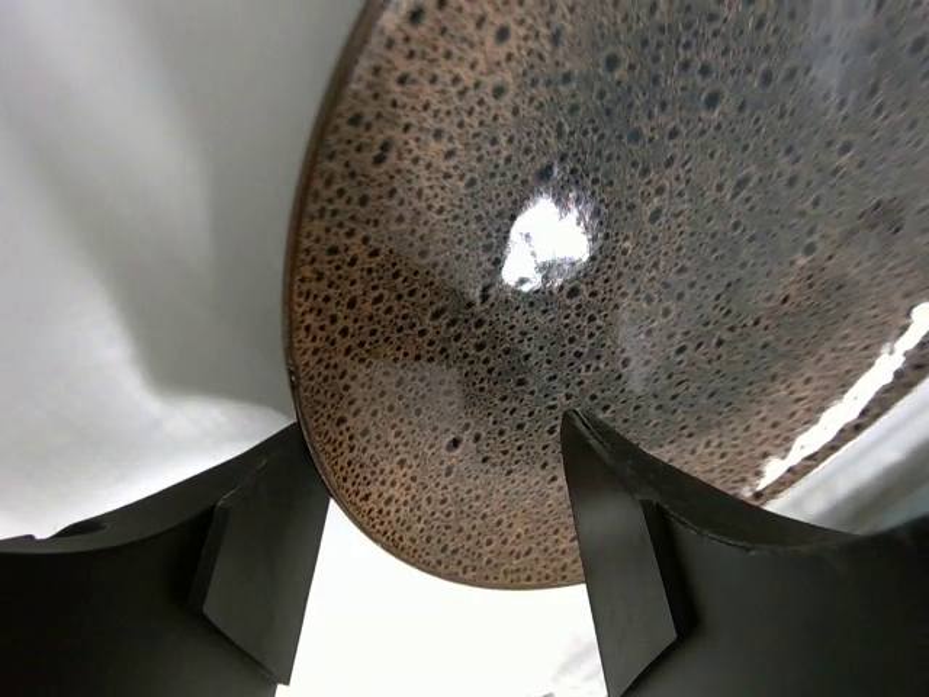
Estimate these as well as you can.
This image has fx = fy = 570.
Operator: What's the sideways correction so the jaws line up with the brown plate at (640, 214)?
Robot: Right by 47 mm.
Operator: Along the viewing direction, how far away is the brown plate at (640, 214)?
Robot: 135 mm.
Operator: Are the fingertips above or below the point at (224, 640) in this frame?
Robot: Above.
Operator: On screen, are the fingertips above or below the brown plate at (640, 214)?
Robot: Below.
